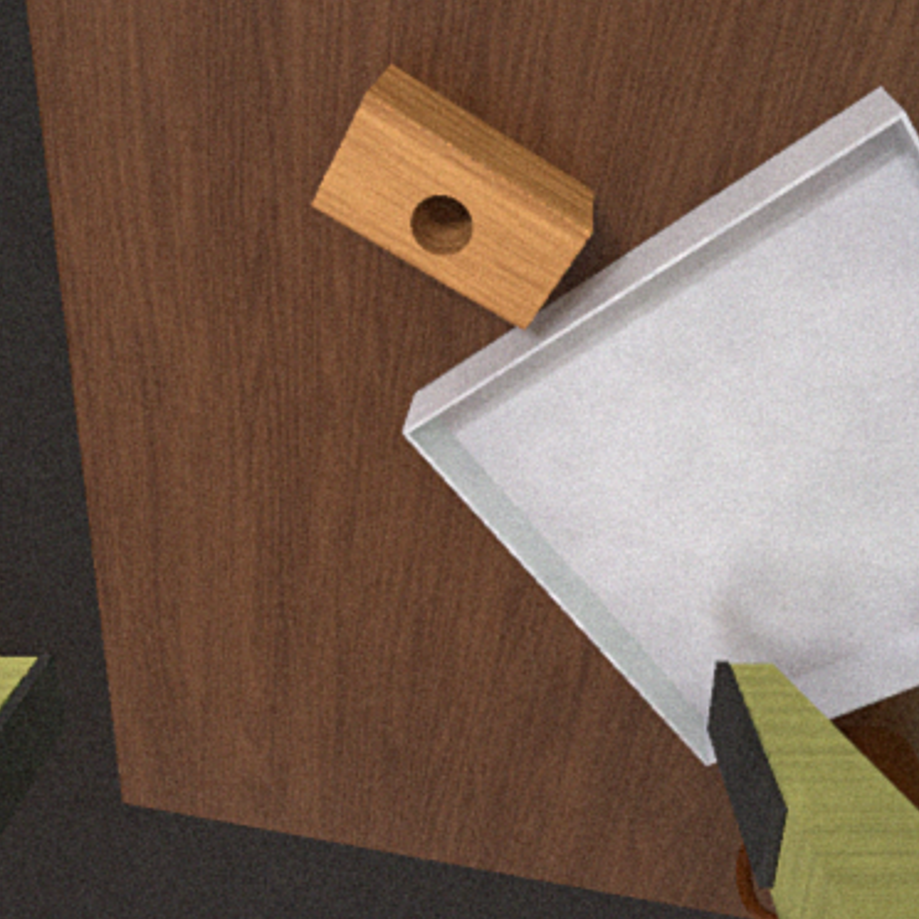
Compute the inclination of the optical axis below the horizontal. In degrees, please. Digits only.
56
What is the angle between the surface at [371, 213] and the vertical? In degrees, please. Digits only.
90
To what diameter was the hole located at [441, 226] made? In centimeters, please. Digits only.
2.7
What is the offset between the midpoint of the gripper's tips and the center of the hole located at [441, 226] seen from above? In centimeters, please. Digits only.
6.7
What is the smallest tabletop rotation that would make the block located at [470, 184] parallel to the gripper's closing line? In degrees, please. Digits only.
30
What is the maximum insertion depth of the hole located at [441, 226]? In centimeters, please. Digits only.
5.1
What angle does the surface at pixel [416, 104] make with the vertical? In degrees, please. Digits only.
0
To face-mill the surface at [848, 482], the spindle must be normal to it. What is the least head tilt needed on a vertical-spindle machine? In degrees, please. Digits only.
0
